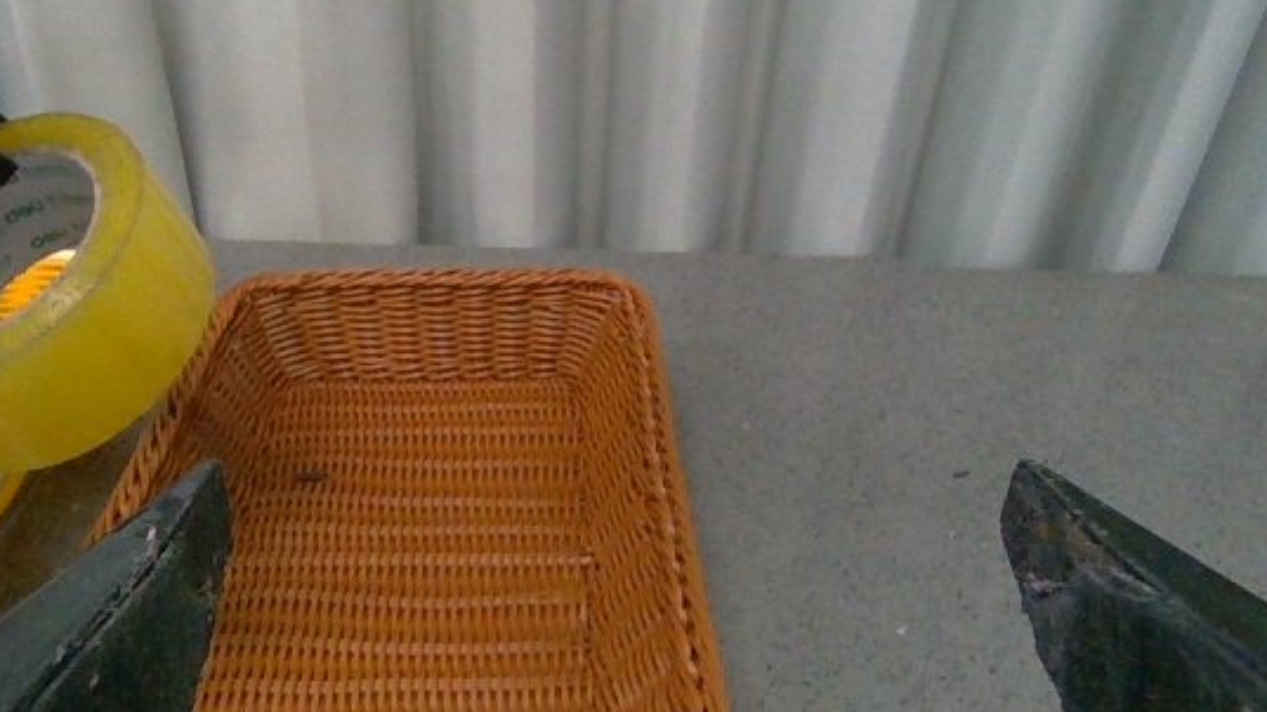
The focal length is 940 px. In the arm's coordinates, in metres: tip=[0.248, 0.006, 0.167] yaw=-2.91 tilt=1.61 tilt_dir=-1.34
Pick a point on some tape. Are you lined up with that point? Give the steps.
Tape: at (50, 319)
Where the gripper would land, going straight down: below the picture
Offset right in the picture ~ -0.141 m
Offset up in the picture ~ 0.144 m
Picture right, in the arm's axes = (cos(yaw), sin(yaw)) = (cos(-2.91), sin(-2.91)) = (-0.973, -0.230)
Picture up, in the arm's axes = (-sin(yaw), cos(yaw)) = (0.230, -0.973)
Move = offset right * picture right + offset up * picture up = -0.141 * (-0.973, -0.230) + 0.144 * (0.230, -0.973) = (0.170, -0.108) m
New position = tip + move = (0.248, 0.006) + (0.170, -0.108) = (0.418, -0.102) m
Distance to move = sqrt(0.170**2 + (-0.108)**2) = 0.201 m
Lined up (within 0.02 m)? 0.201 >= 0.02, so no
